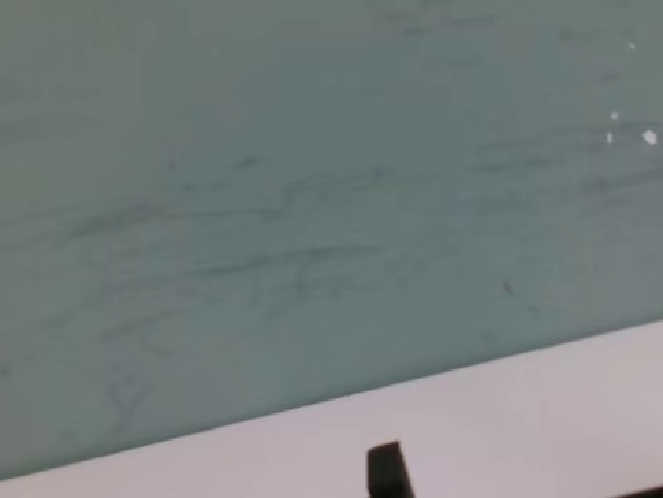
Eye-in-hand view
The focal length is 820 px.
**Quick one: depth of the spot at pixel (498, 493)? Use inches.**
17.2 inches.

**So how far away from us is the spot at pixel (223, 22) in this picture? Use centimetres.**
48.3 centimetres.

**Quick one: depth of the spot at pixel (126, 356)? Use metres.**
0.530 metres.

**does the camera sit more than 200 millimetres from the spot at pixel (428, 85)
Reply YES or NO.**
YES.

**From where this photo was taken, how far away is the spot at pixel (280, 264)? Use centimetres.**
52.2 centimetres.

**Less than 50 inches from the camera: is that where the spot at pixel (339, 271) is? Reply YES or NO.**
YES.

